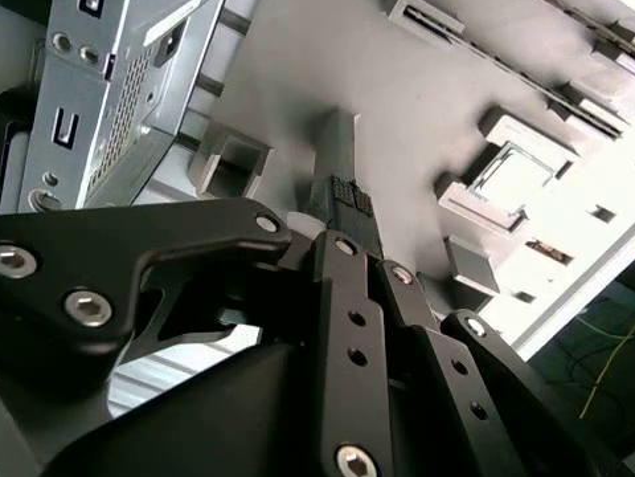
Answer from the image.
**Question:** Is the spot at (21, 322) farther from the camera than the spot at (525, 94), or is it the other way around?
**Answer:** the spot at (525, 94)

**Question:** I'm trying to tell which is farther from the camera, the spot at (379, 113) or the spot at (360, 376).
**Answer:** the spot at (379, 113)

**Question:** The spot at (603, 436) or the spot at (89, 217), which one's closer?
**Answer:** the spot at (89, 217)

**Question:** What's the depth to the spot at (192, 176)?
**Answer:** 13 in

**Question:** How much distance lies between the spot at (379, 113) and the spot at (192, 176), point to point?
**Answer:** 5 in

